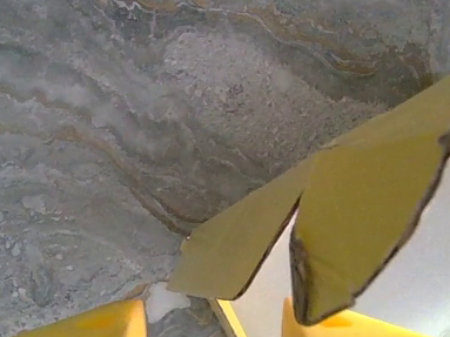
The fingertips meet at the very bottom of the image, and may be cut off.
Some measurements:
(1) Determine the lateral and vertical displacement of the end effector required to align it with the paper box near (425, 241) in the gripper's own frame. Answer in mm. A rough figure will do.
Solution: 128 mm to the right; 95 mm down
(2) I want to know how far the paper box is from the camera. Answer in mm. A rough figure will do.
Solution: Approx. 273 mm
